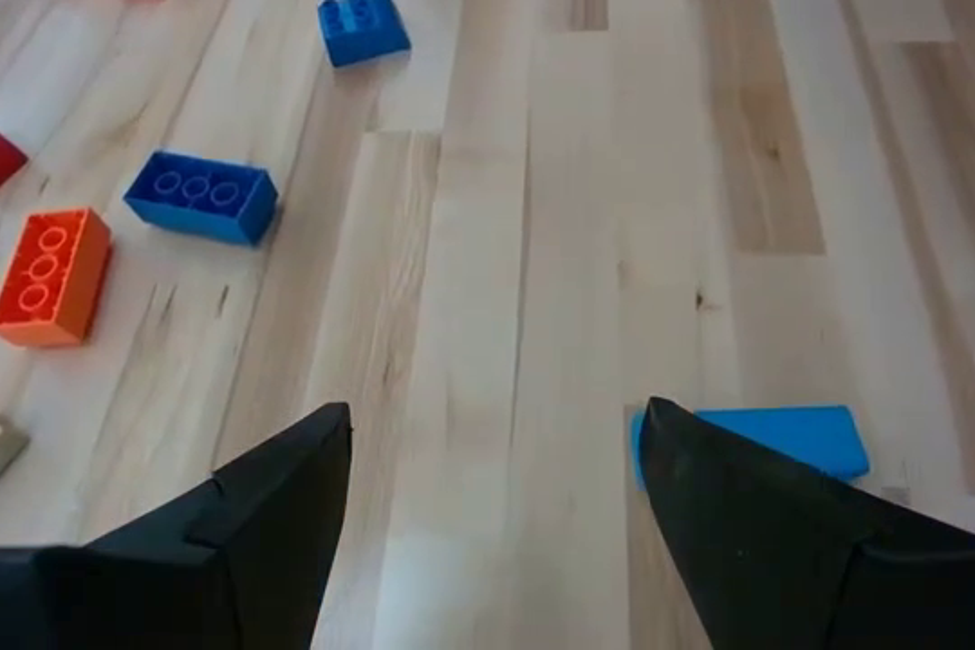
Question: Looking from the camera, where would a wedge on the blue brick located at column 807, row 432 stop it from drifting sideways into the blue block located at column 203, row 197, left or right?
Answer: left

Question: With the origin at the blue block located at column 203, row 197 and x increasing to the right in the image, is the blue brick located at column 807, row 432's x coordinate negative or positive?
Answer: positive

